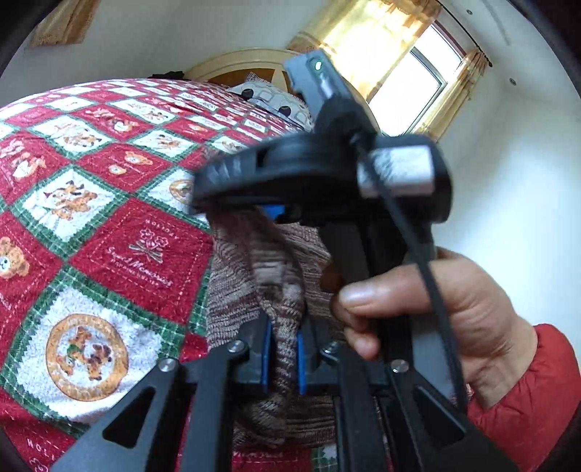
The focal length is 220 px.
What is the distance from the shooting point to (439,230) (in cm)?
170.5

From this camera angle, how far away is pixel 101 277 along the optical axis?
0.340ft

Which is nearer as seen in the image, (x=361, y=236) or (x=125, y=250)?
(x=361, y=236)

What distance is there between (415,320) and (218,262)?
11.5 cm

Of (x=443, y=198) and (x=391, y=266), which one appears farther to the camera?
(x=391, y=266)

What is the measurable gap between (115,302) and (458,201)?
2316mm

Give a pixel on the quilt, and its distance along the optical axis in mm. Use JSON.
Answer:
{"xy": [108, 225], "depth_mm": 131}

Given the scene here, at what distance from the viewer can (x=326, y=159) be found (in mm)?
73

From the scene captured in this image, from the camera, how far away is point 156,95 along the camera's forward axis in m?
0.416

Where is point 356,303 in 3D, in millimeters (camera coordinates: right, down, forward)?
(32, 25, 93)

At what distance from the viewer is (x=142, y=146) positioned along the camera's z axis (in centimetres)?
23.2

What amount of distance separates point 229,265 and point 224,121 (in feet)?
1.930

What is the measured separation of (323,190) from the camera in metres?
0.080

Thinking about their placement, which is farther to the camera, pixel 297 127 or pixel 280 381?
pixel 297 127

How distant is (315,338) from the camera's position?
0.087m

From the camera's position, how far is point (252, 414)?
0.079 meters

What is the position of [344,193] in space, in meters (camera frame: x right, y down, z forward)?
(0.022, -0.020, 0.079)

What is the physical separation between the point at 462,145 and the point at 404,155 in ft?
8.067

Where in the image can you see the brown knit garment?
(261, 276)
